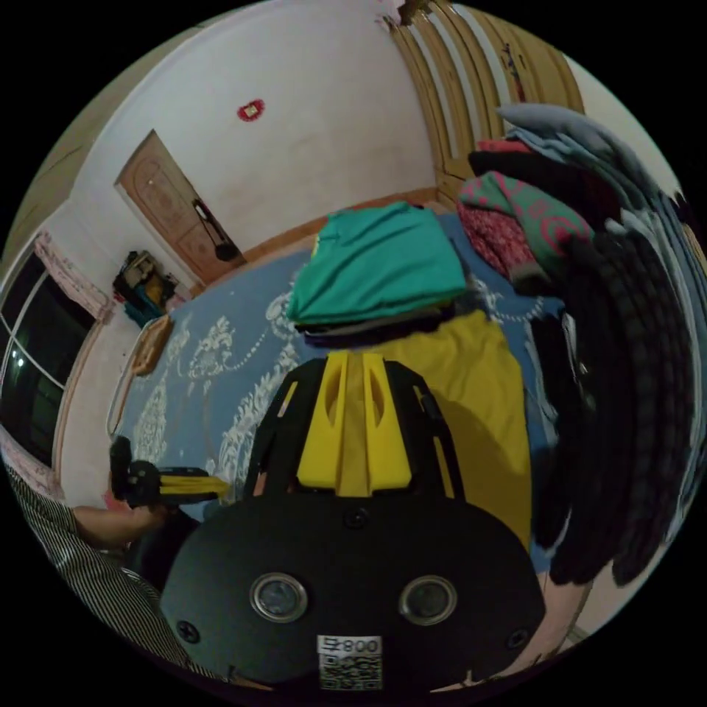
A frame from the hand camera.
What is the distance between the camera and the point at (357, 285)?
The depth is 39.3 cm.

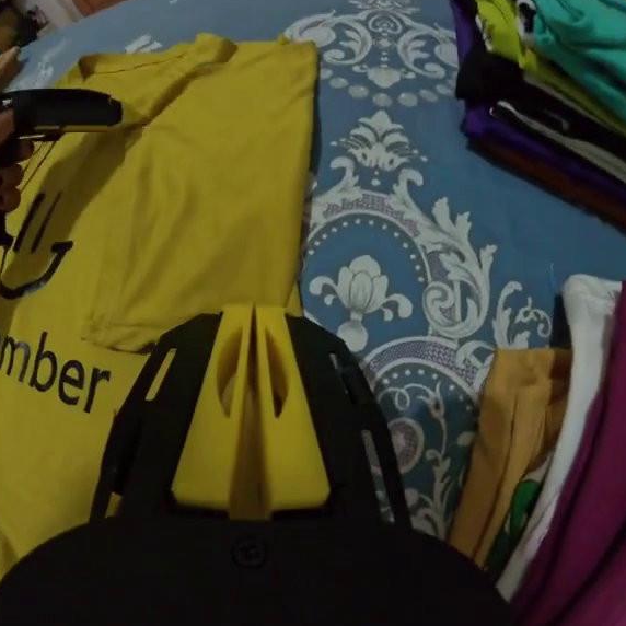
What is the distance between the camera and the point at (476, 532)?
The depth is 17.2 cm.

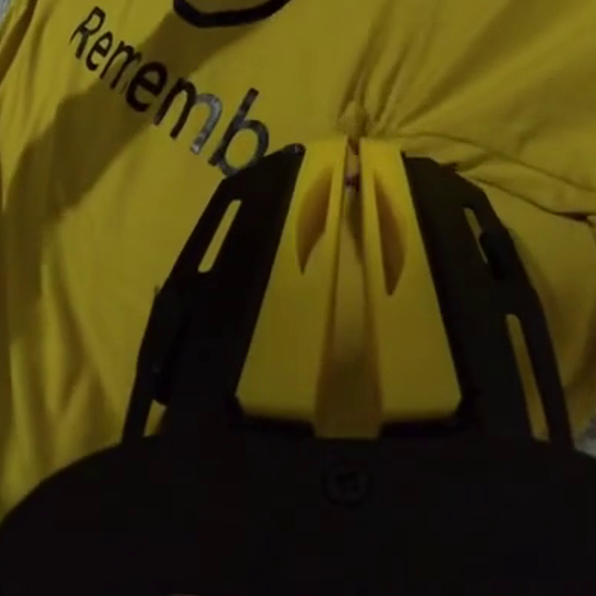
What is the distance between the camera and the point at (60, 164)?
The depth is 37.8 cm.

